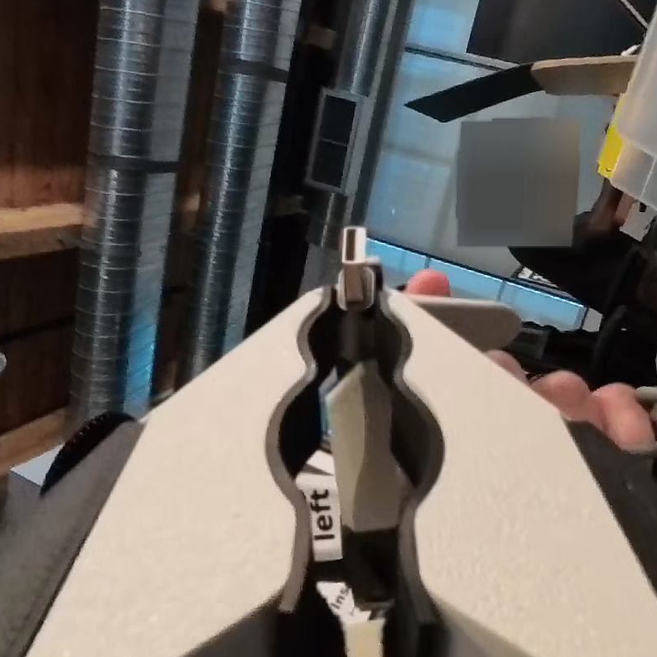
For this image, determine the depth of the spot at pixel x=52, y=310.
3.77 m
I'd like the distance from the camera to the spot at pixel x=497, y=545.
0.07 m
How far from the camera would you say the spot at pixel x=223, y=591 is?
0.07 m
